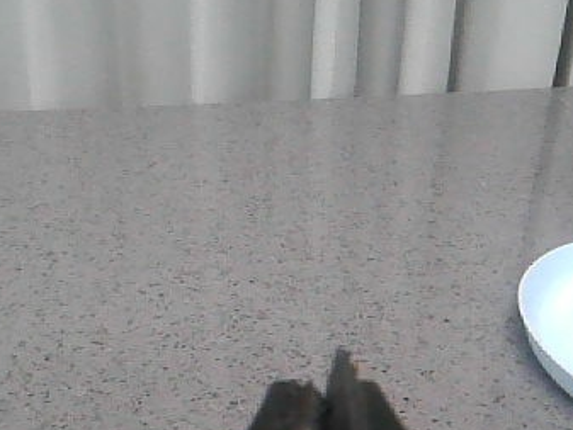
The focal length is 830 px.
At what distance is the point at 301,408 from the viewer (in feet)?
0.354

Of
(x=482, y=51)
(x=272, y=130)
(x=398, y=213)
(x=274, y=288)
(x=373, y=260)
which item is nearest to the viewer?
(x=274, y=288)

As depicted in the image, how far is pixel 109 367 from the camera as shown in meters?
0.394

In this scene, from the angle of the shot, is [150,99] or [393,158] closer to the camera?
[393,158]

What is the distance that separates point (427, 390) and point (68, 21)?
0.452 meters

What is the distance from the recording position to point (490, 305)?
0.449m

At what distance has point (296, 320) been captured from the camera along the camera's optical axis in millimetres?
432

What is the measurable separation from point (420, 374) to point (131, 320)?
0.492ft

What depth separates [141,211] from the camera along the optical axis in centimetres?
54.4

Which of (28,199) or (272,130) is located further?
(272,130)

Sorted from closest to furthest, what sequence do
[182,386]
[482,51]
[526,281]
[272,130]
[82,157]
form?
[182,386], [526,281], [82,157], [272,130], [482,51]

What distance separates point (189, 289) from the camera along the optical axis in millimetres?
459

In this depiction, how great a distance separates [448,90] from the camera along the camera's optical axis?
804 mm

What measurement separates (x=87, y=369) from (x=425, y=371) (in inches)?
6.28

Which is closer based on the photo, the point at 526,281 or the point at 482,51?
the point at 526,281

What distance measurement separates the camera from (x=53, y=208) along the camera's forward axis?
0.546 metres

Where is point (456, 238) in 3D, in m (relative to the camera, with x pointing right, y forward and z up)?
(0.107, 0.518, -0.015)

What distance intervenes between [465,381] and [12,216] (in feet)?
0.994

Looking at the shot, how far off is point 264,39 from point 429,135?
0.172m

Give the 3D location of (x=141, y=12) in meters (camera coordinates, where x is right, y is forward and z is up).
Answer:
(-0.119, 0.707, 0.167)

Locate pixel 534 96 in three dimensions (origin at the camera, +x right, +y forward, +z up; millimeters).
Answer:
(235, 785, 112)

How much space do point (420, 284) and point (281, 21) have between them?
35.0 cm

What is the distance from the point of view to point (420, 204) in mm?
563
